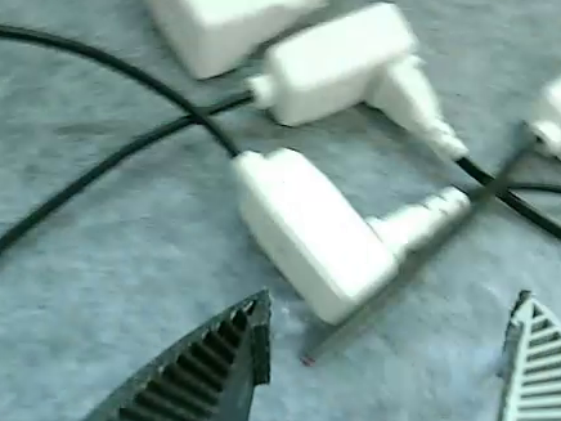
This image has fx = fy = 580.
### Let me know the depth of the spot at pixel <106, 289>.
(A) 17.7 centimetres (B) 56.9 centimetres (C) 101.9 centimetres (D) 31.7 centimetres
A

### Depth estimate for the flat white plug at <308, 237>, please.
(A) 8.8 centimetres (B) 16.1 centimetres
B

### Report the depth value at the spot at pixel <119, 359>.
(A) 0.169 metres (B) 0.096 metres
A

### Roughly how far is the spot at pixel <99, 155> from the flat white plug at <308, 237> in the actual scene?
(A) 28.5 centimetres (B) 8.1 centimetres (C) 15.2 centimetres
B

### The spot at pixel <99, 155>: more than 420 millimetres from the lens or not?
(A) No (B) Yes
A

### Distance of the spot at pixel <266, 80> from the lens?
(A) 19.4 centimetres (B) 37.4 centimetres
A

